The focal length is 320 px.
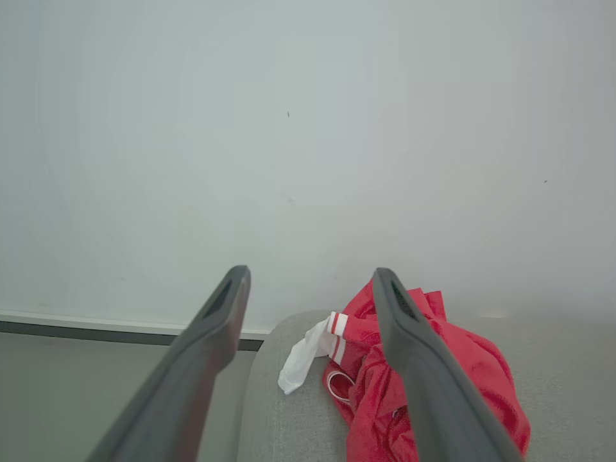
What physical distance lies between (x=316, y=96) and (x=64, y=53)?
0.421 meters

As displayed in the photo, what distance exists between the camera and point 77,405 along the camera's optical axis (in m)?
0.627

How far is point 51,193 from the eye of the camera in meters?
0.622

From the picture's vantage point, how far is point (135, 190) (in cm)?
62.2

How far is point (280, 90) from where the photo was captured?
21.75 inches

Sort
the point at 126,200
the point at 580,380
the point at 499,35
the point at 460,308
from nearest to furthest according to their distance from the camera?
the point at 580,380, the point at 499,35, the point at 126,200, the point at 460,308

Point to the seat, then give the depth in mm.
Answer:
(611,385), 382 mm

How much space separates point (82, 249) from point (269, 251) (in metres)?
0.402

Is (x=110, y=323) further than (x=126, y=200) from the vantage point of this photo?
Yes

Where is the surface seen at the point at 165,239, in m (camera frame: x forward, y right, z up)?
(0.666, -0.302, -0.019)

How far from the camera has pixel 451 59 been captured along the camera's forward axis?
530mm

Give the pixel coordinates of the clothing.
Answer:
(470, 365)

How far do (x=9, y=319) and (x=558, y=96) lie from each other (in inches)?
50.11

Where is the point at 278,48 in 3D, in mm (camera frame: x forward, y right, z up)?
(527, -47, 295)

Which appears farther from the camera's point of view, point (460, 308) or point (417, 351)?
point (460, 308)

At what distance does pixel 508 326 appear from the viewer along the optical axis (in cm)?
48.4

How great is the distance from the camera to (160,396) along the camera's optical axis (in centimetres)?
6.0

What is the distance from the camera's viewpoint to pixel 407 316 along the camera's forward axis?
85mm

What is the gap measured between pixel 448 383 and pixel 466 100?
23.94 inches
